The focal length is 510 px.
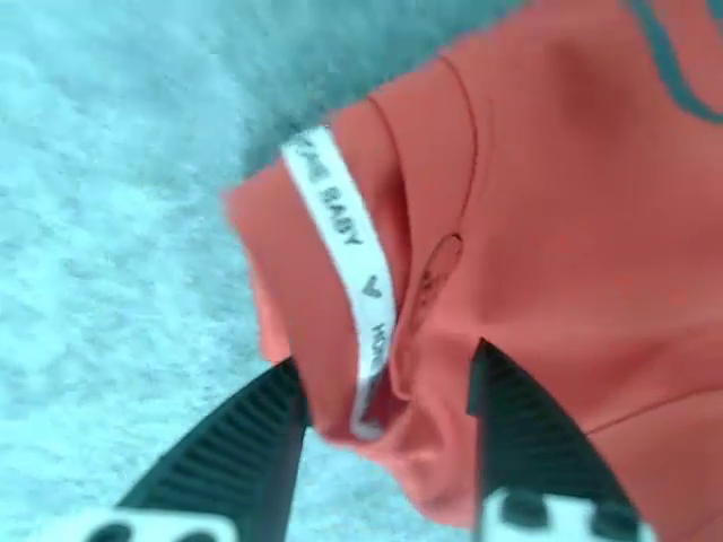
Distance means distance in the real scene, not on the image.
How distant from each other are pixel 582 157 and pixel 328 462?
0.387ft

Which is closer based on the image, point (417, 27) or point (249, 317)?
point (417, 27)

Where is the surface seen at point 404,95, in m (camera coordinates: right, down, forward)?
(0.010, -0.038, 0.108)

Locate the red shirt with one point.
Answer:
[542, 226]

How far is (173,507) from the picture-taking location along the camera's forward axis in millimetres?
80

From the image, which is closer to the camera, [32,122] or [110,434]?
[32,122]

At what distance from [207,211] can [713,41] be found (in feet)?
0.41

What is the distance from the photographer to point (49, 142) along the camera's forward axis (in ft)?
0.41

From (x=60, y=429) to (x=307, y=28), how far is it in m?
0.14

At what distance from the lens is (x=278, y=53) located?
0.390 ft

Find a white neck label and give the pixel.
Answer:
(349, 282)

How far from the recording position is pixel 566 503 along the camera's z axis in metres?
0.08

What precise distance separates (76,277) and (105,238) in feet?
0.05

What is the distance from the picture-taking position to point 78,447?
6.40 inches

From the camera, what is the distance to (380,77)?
12.2 cm

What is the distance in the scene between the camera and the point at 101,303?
14.3 centimetres

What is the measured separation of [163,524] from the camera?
0.243 feet

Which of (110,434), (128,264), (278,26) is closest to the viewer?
(278,26)

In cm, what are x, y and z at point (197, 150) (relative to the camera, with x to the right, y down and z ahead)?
(-4.0, -3.0, 12.7)
